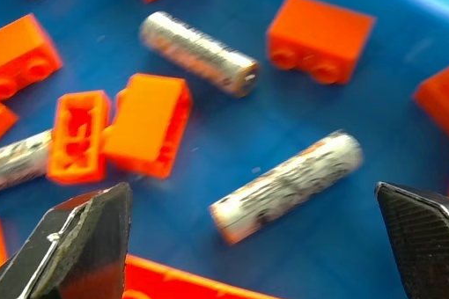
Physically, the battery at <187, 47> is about 2 in in length.
